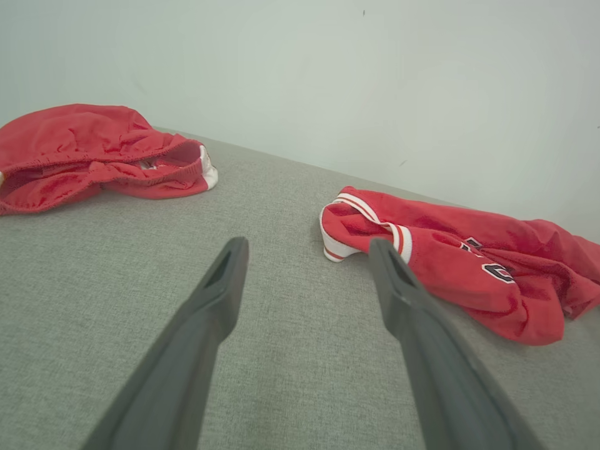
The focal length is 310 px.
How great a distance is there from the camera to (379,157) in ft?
2.243

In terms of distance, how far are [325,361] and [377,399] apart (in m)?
0.042

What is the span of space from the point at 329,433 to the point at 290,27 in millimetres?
631

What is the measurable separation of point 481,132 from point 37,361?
2.554ft

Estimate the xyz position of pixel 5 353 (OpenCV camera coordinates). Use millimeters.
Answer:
(-174, 76, 166)

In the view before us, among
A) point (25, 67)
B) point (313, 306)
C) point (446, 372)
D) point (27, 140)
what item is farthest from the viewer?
point (25, 67)

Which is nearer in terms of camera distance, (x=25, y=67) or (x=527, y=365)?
(x=527, y=365)

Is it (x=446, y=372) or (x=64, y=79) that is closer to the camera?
(x=446, y=372)

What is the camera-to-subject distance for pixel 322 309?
239mm

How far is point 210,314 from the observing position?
0.258 ft

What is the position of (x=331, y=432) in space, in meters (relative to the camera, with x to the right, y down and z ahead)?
(0.019, 0.126, 0.177)

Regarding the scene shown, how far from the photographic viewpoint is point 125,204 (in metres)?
0.284

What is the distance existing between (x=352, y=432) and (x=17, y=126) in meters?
0.421

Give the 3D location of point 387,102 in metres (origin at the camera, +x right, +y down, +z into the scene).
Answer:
(0.179, -0.250, 0.627)

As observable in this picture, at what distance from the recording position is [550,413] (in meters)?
0.219

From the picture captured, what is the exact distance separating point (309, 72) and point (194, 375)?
636 millimetres

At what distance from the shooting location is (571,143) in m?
0.655

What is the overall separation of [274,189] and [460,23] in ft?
1.630

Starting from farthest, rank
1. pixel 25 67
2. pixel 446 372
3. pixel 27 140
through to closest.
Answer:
pixel 25 67 > pixel 27 140 > pixel 446 372

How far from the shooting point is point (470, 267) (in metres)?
0.254

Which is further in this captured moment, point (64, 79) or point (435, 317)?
point (64, 79)

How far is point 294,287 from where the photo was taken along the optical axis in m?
0.250

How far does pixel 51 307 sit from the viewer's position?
0.192 metres
